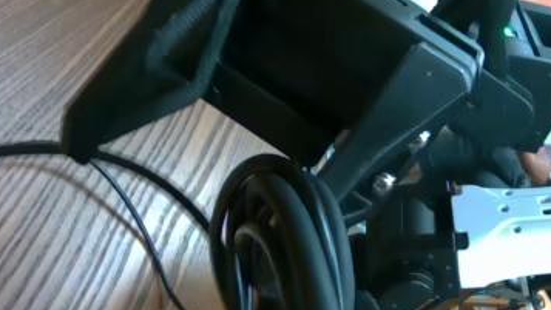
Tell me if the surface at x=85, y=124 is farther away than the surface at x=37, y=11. no
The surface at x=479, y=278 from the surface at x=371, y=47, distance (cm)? 25.2
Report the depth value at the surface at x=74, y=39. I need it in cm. 35.6
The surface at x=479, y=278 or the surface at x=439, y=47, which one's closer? surface at x=439, y=47
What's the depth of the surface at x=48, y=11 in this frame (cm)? 34.5
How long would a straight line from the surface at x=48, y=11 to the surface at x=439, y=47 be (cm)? 29.1
